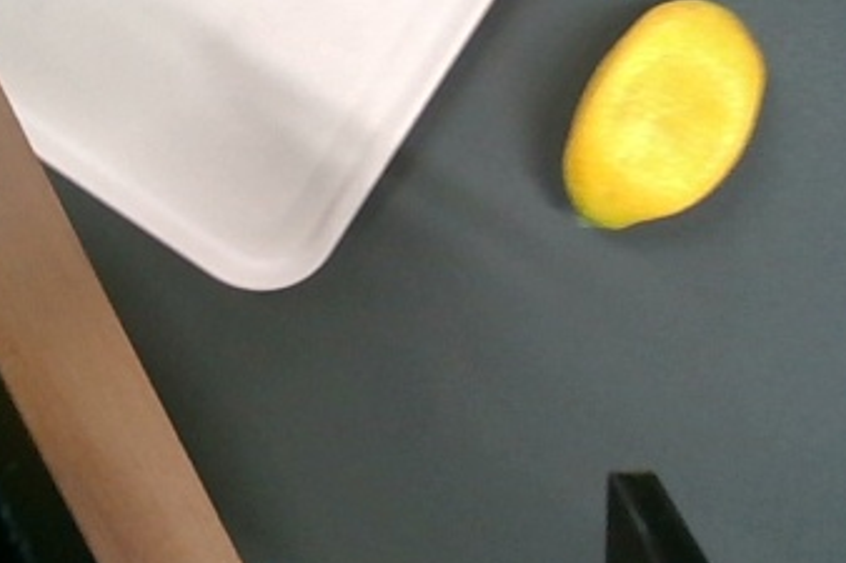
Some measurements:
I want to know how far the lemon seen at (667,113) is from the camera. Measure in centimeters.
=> 32.1 cm
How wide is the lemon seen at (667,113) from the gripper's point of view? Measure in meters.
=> 0.055 m
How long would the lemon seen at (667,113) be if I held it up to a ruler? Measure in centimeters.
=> 8.3 cm
